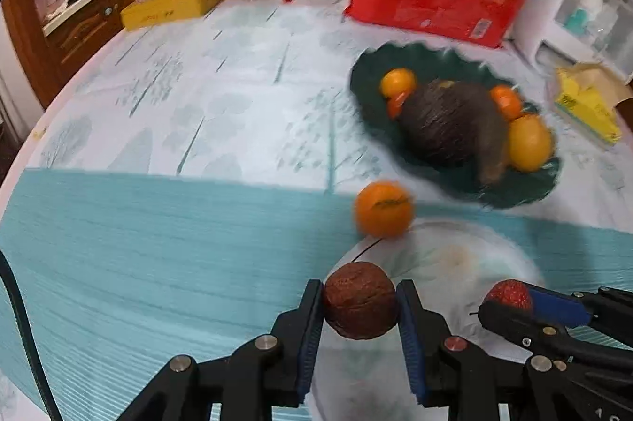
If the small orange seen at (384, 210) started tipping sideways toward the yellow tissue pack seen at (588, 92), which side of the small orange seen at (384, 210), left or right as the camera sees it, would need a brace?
right
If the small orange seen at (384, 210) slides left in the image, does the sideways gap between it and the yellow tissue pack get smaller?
no
